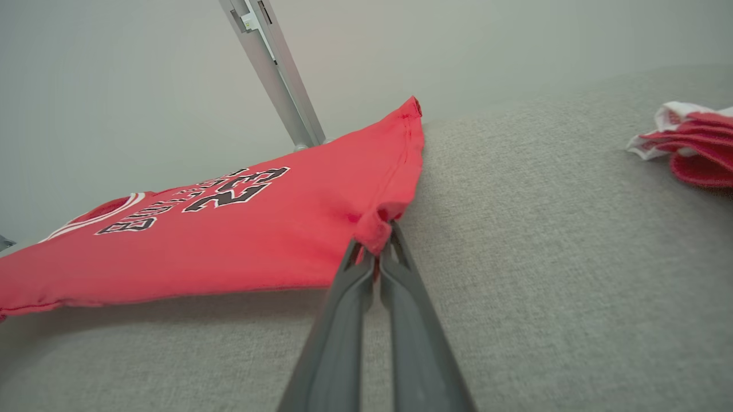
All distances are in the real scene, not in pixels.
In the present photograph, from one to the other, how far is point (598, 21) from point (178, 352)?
718mm

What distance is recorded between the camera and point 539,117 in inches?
9.58

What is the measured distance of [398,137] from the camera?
0.23m

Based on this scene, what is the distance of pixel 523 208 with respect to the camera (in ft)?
0.55

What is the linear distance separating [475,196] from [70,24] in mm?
727

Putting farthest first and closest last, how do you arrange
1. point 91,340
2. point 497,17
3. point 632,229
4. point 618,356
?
1. point 497,17
2. point 91,340
3. point 632,229
4. point 618,356

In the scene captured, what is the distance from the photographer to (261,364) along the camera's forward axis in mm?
138

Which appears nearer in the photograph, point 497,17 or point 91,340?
point 91,340

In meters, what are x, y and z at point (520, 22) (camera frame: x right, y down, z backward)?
(0.262, -0.307, -0.472)

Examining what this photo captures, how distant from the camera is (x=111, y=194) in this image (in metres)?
0.72

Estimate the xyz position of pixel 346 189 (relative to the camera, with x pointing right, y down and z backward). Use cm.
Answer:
(-1.4, -1.0, -19.8)

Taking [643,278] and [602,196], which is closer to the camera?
[643,278]

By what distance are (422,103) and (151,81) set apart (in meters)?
0.53

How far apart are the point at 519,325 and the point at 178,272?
0.18 meters

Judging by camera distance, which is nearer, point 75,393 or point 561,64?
point 75,393

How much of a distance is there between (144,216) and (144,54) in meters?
0.45

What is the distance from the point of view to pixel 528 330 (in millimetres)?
118

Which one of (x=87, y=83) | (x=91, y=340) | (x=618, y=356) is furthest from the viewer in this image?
(x=87, y=83)

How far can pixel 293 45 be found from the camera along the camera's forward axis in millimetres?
494

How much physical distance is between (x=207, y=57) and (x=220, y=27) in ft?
0.21

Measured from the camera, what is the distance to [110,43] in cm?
49.1

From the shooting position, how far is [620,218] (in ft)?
0.48

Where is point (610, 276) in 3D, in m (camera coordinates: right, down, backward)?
(0.111, 0.033, -0.125)
